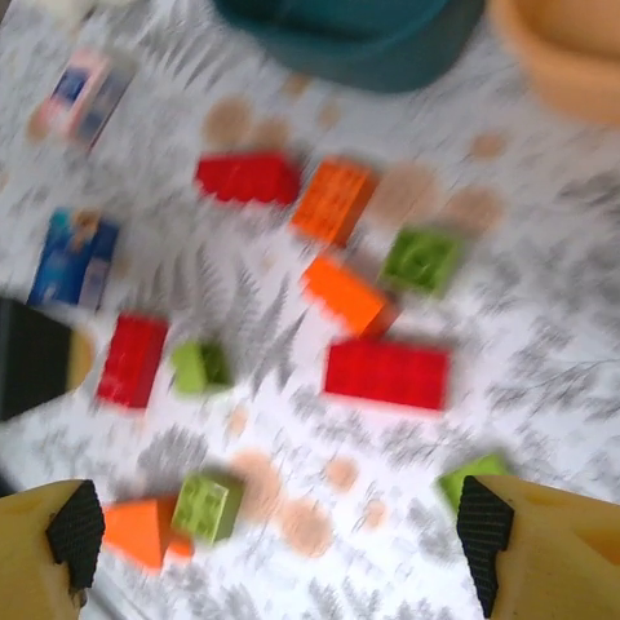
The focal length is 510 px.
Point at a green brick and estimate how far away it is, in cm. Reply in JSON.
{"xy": [209, 500], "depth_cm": 29.3}
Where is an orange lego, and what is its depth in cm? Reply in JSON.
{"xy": [341, 187], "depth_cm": 29.2}
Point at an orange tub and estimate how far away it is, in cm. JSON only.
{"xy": [614, 87], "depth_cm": 19.8}
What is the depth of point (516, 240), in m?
0.262
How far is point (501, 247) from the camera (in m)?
0.264
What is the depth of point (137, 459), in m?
0.346
